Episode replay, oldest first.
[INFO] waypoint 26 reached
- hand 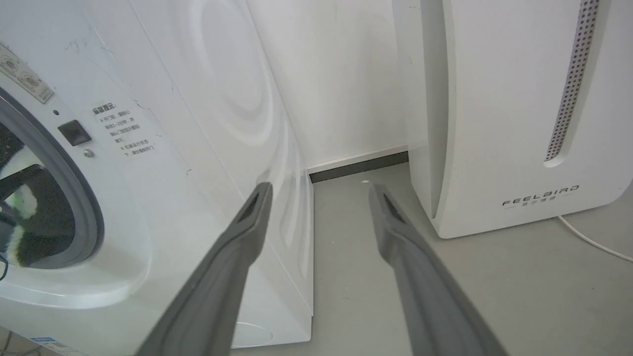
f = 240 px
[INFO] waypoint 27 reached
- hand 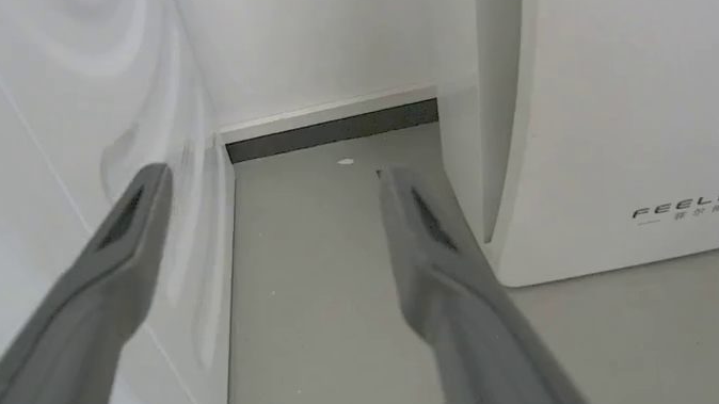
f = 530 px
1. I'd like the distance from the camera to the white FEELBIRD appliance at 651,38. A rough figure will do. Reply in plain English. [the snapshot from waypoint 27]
About 0.40 m.
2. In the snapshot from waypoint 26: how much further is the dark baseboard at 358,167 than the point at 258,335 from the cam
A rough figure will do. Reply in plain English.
Estimated 0.41 m.
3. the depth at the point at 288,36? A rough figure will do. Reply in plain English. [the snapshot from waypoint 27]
The point at 288,36 sits about 0.73 m away.
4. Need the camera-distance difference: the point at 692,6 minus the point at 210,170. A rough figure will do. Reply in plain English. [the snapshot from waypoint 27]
Estimated -0.28 m.
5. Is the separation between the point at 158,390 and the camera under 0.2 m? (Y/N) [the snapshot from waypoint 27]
N.
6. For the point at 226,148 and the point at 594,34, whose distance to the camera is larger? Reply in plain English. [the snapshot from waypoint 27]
Probably the point at 226,148.
